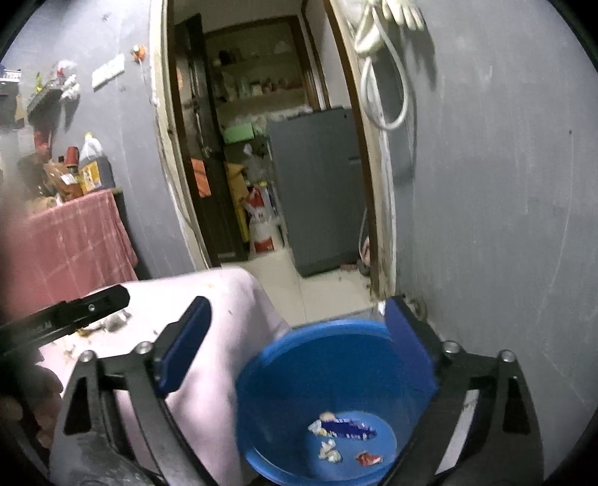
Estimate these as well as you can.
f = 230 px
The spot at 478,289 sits 471 mm from the camera.
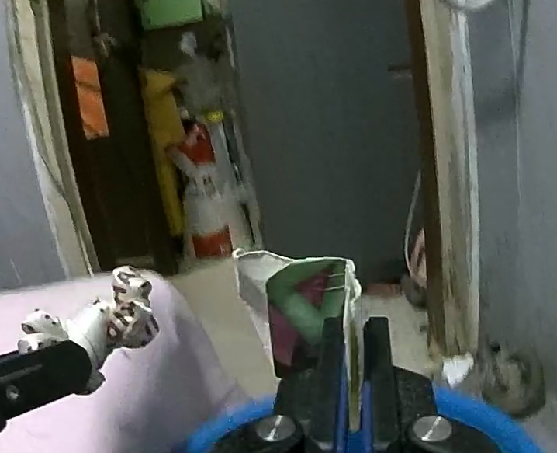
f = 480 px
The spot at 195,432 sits 355 mm from the camera.
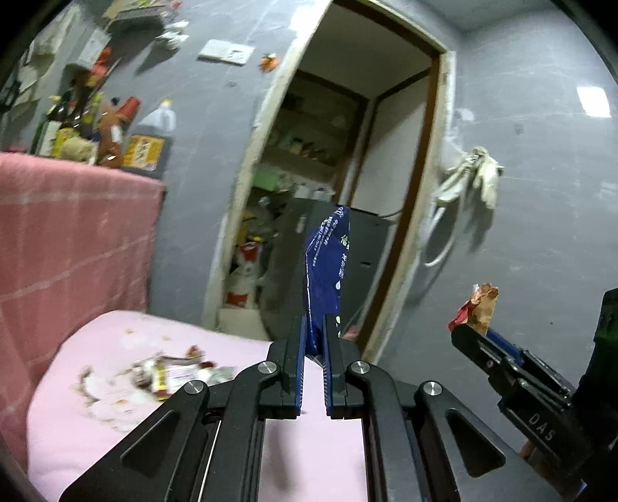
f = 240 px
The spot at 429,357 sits 821 mm from the camera.
